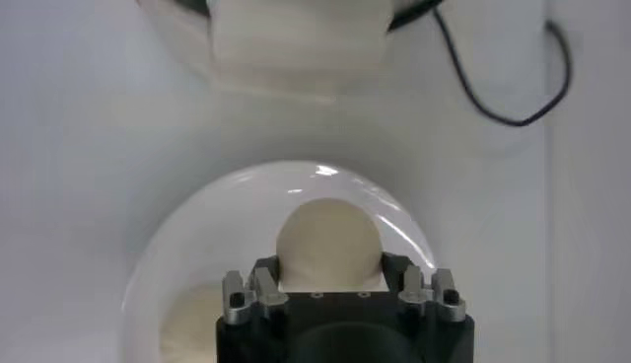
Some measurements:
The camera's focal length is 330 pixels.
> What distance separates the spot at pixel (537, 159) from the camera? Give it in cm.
40 cm
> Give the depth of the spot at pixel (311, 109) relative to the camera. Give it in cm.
34 cm
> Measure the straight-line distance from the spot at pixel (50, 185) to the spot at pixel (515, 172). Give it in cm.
49 cm
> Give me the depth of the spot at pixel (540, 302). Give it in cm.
40 cm
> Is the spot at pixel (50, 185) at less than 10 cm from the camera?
No
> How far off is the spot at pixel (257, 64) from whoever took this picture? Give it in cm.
14 cm
